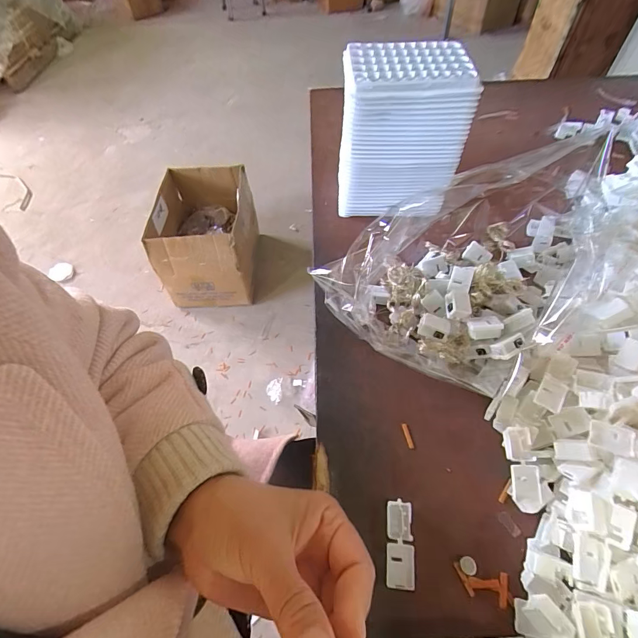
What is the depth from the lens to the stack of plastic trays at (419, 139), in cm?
43.2
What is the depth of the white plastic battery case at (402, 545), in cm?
27.5
